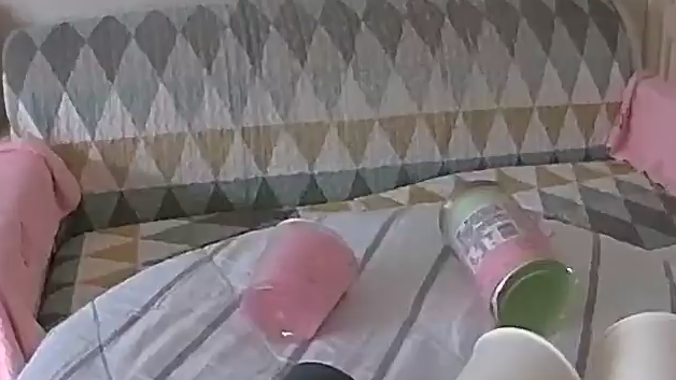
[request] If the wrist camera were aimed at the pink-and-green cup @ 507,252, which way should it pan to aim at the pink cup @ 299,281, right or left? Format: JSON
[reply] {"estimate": "left"}
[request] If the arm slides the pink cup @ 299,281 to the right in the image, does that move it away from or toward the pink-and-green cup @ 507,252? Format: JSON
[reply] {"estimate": "toward"}
